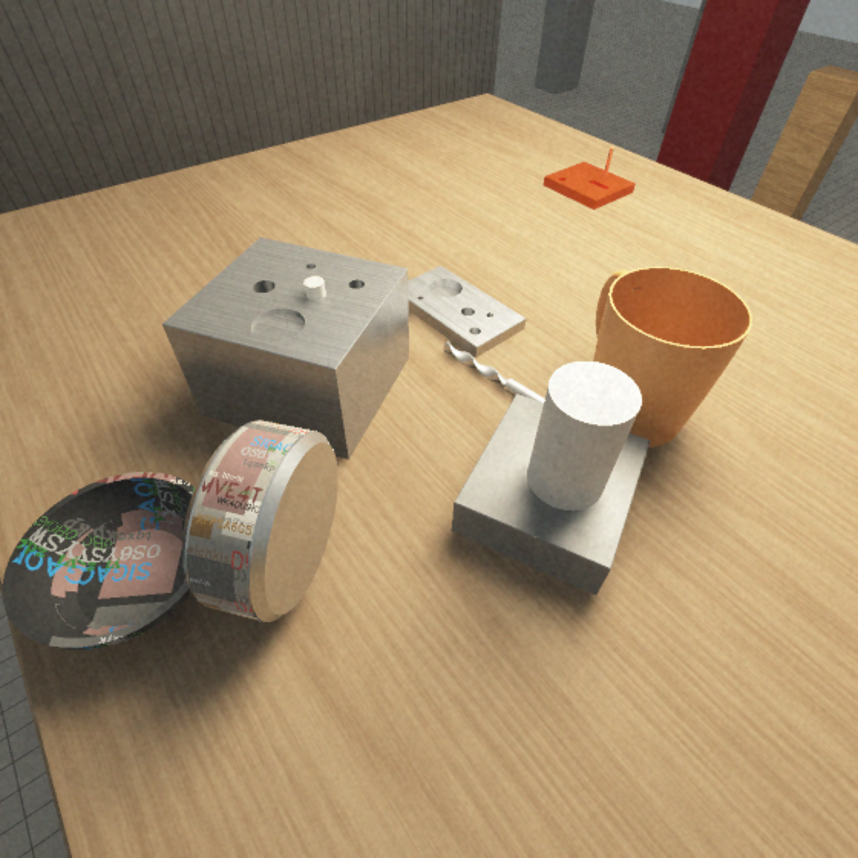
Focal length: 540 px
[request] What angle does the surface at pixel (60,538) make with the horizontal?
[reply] 60 deg
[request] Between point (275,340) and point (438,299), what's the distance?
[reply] 0.165m
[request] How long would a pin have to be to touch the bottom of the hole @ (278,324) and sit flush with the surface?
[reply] 0.003m
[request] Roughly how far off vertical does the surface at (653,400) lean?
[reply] 5 deg
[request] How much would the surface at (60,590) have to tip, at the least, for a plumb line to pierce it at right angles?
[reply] 49 deg
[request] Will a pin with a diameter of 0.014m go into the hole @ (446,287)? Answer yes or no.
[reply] Yes
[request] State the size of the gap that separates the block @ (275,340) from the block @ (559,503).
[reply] 0.075m
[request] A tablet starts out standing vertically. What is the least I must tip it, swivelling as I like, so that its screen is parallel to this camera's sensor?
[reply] 48 deg
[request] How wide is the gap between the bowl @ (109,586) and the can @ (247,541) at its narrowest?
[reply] 0.006m
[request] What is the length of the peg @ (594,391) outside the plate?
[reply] 0.063m
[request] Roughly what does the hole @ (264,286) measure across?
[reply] 0.013m
